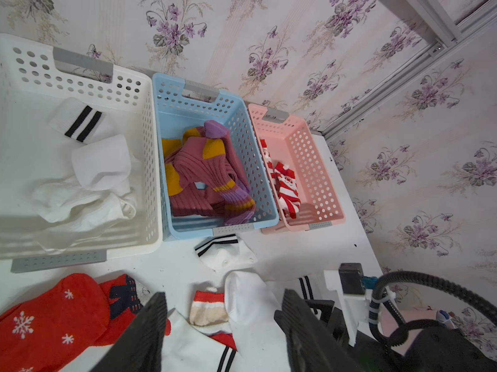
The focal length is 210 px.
### If I nudge the red snowflake sock at (44, 331) horizontally to decrease its separation from the gripper, does it move left or right?
Right

### Suppose you trimmed away the left half of the picture. Would most of the red snowflake sock at (44, 331) remain?
No

### Would you be wrong to say the white basket at (9, 152) is in neither the centre nor the right of the picture?
No

